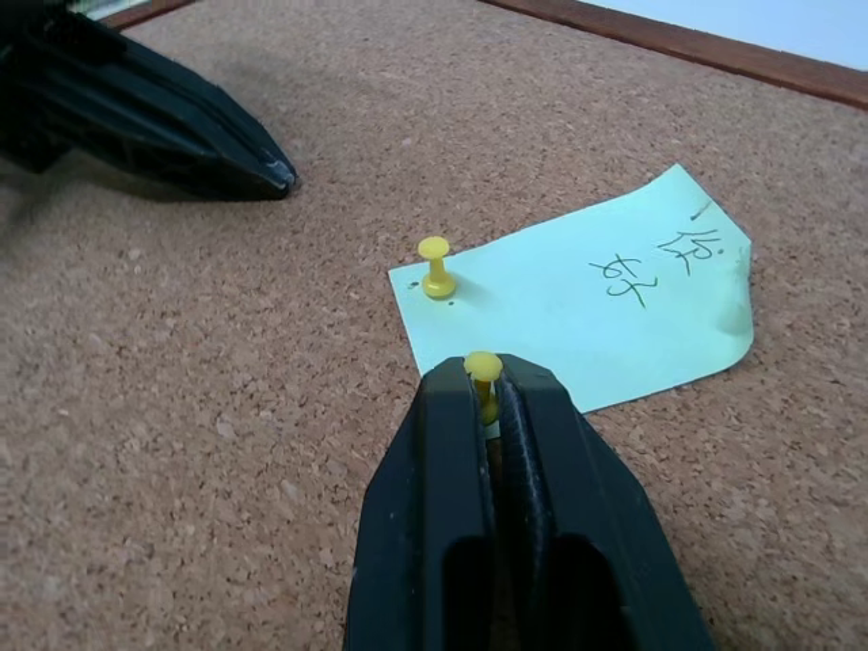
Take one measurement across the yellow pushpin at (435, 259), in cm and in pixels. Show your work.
True size ≈ 1.4 cm
Endpoints: (433, 236), (440, 297)
Size in the image = √((440 - 433)² + (297 - 236)²) = 61 px
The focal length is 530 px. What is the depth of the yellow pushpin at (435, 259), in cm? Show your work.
Distance from the camera = focal length · true size / size in the image = 530 · 1.4 / 61 = 12.2 cm
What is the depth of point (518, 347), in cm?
11.1
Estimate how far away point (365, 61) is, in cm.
20.1
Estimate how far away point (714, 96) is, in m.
0.165
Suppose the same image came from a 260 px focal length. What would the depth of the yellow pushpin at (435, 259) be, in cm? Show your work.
Distance from the camera = focal length · true size / size in the image = 260 · 1.4 / 61 = 6.0 cm
